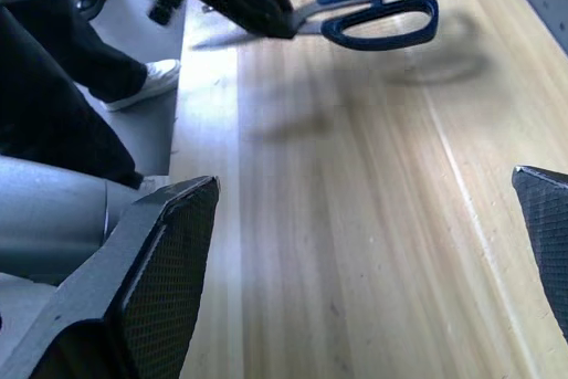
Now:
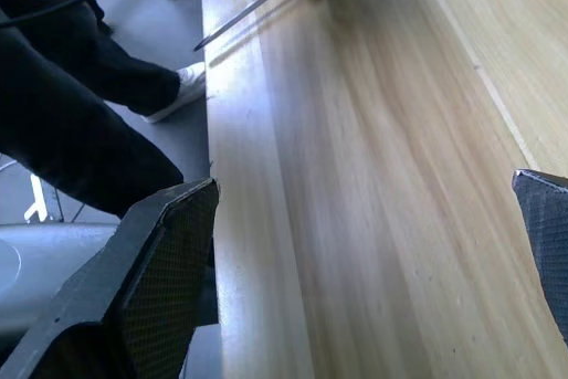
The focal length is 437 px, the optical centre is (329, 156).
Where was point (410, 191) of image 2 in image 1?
[345, 160]
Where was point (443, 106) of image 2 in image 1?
[383, 98]
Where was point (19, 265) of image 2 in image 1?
out of view
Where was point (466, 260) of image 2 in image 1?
[382, 214]
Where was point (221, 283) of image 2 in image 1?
hidden
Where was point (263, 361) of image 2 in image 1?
hidden
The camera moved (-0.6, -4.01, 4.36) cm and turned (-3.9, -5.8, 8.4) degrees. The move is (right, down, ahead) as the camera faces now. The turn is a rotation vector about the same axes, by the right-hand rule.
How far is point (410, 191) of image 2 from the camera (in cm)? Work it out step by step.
Match in image 1: (345, 160)
Lens distortion: small
Corrected for the turn = (345, 160) rotated by (3.9, 5.8, -8.4) degrees = (388, 125)
Disparity in y = 125 - 191 = -66 px
Pixels from centre = 125 - 156 = -31 px
Depth = (focal length * move down - pixels from centre * move ahead) / disparity = (437 * (-4.01) - (-31) * 4.36) / (-66) = (-1752.37 - (-135.16)) / (-66) = -1617.21 / (-66) = 24.5 cm
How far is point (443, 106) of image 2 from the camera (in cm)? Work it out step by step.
Match in image 1: (383, 98)
Lens distortion: small
Corrected for the turn = (383, 98) rotated by (3.9, 5.8, -8.4) degrees = (418, 55)
Disparity in y = 55 - 106 = -51 px
Pixels from centre = 55 - 156 = -101 px
Depth = (focal length * move down - pixels from centre * move ahead) / disparity = (437 * (-4.01) - (-101) * 4.36) / (-51) = (-1752.37 - (-440.36)) / (-51) = -1312.01 / (-51) = 25.7 cm
